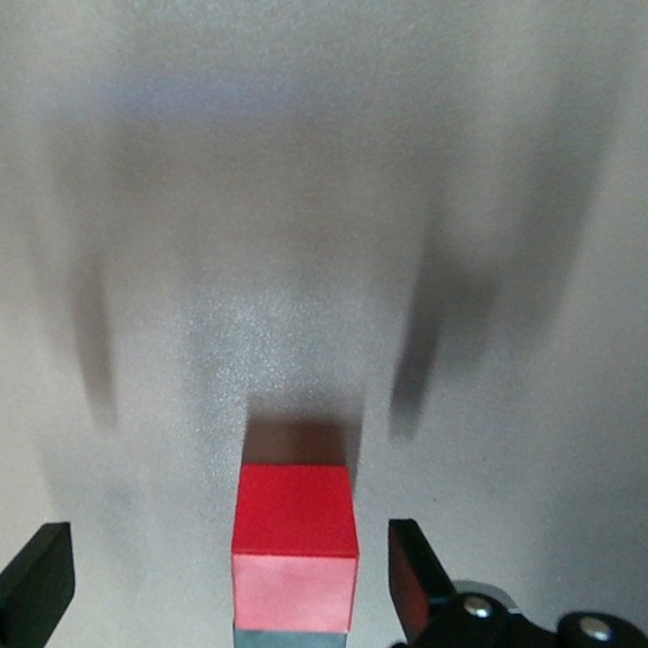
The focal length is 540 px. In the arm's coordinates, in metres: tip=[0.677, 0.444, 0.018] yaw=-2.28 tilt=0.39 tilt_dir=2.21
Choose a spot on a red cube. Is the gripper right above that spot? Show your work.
Red cube: at (295, 546)
Spot straight below the gripper: (230, 529)
Error right in the image ~ 0.020 m
Error up in the image ~ 0.008 m, after correcting for the viewing angle (in raw pixels, the point is below the landing spot)
Image right, in the arm's axes = (cos(yaw), sin(yaw)) = (cos(-2.28), sin(-2.28)) = (-0.651, -0.759)
Image up, in the arm's axes = (-sin(yaw), cos(yaw)) = (0.759, -0.651)
Move = error right * image right + error up * image up = 0.020 * (-0.651, -0.759) + 0.008 * (0.759, -0.651) = (-0.007, -0.020) m
Target = tip + move = (0.677, 0.444) + (-0.007, -0.020) = (0.670, 0.424) m
Distance to move = sqrt((-0.007)**2 + (-0.020)**2) = 0.021 m
Lined up (within 0.02 m)? 0.021 >= 0.02, so no
